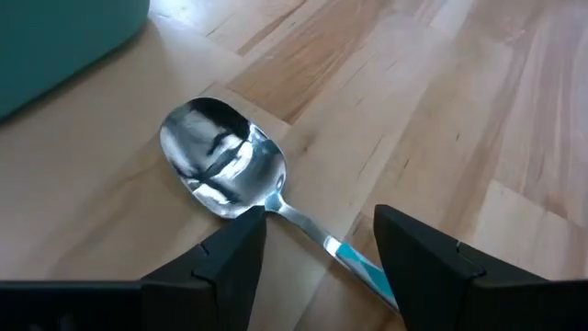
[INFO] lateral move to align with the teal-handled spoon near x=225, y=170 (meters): left by 0.035
